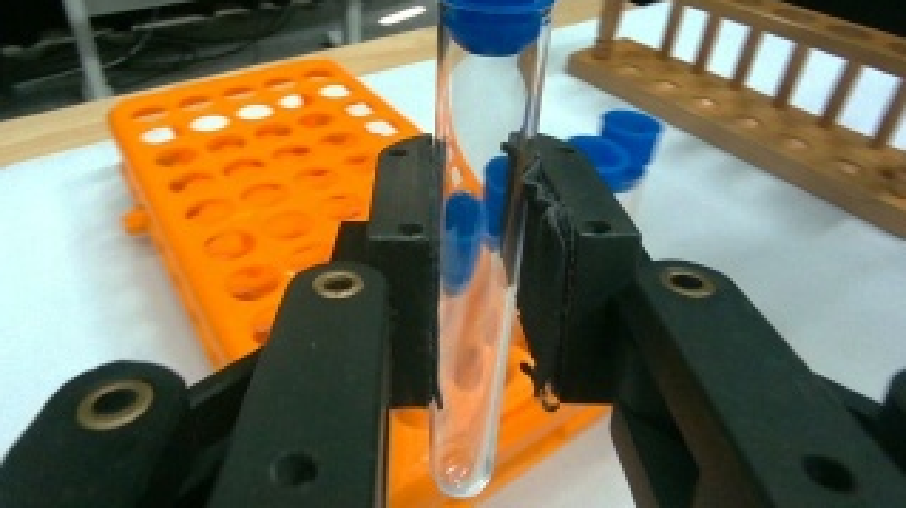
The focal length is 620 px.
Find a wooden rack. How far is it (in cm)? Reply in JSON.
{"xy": [884, 180], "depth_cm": 33.7}
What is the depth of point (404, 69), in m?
0.462
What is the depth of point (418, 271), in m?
0.076
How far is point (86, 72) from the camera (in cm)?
156.3
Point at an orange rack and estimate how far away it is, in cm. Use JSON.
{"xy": [251, 146], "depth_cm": 27.8}
